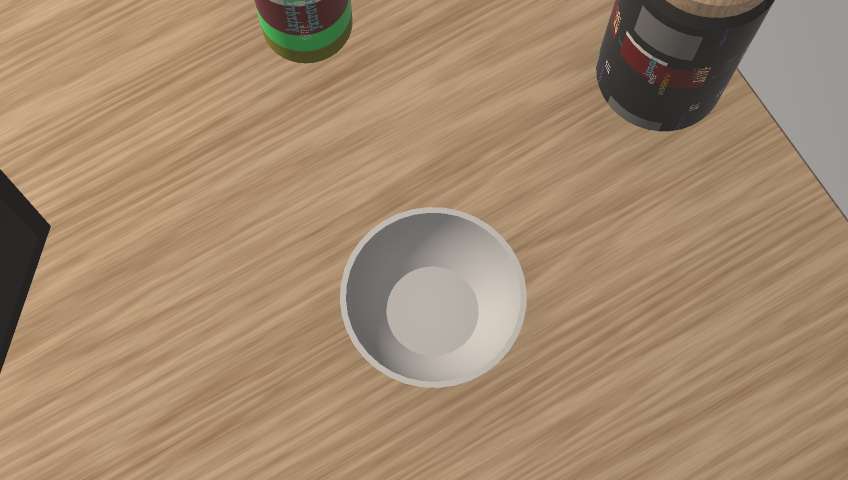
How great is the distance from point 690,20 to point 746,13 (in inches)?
0.99

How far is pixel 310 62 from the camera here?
69.0 cm

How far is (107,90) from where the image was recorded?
2.246 feet

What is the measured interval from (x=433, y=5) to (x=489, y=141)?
0.09 m

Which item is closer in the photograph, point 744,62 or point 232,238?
point 232,238

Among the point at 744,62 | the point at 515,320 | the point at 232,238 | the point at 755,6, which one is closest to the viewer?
the point at 755,6

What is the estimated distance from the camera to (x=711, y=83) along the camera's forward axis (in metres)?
0.62

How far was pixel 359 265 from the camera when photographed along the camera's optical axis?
628mm

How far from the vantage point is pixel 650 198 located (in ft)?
2.19

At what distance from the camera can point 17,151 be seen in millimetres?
674

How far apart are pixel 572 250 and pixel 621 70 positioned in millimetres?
97

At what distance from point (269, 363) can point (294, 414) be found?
0.03m

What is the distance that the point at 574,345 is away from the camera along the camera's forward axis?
643 millimetres

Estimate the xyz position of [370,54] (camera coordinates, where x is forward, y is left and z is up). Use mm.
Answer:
(692, 30, 102)

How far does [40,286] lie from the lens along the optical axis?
0.65 meters

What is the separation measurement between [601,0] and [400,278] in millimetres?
198

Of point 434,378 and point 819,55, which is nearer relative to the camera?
point 434,378

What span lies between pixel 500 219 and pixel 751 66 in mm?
858

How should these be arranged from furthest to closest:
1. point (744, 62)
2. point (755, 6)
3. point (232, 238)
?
point (744, 62)
point (232, 238)
point (755, 6)

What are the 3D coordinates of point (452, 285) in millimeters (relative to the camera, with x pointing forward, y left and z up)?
(648, -15, -24)

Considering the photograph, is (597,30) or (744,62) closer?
(597,30)

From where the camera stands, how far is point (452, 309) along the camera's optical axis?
644 mm

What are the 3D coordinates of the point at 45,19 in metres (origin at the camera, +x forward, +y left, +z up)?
(0.697, 0.210, 0.123)
